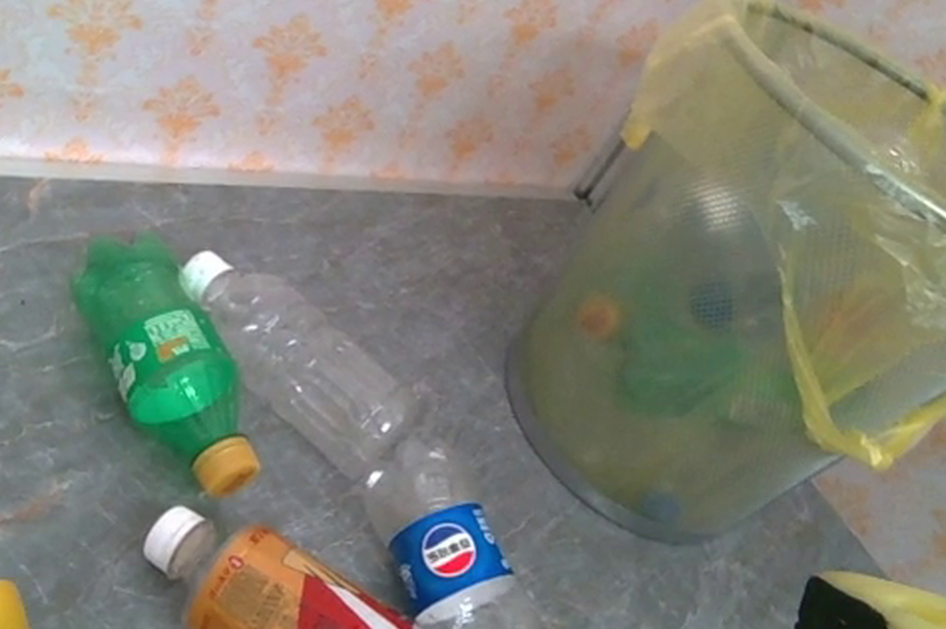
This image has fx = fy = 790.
> A crop window starts centred on the image; to bring it closer to the bin at (801, 277), should it slide left or right?
right
> To set a sponge in the opposite half of the image from the bin at (801, 277), should the robot put it in the left or right half?
left
